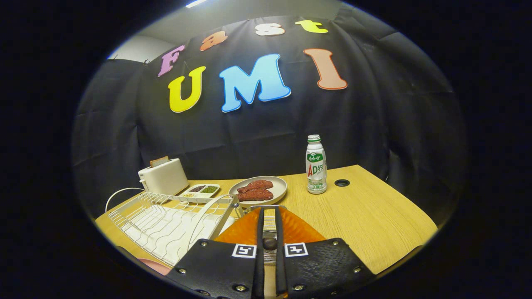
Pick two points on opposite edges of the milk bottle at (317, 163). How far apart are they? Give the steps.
Actual span ~ 5.6 cm
Edges: (305, 165), (326, 163)
Apparent span = sqrt((326 - 305)**2 + (165 - 163)**2) = 21 px
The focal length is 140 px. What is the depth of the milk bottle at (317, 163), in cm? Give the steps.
Depth = focal length * actual span / apparent span = 140 * 5.6 / 21 = 37.3 cm
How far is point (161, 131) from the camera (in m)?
0.638
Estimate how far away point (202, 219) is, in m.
0.297
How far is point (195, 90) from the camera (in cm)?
57.8
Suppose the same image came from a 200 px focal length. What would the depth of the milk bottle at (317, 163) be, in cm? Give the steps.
Depth = focal length * actual span / apparent span = 200 * 5.6 / 21 = 53.3 cm
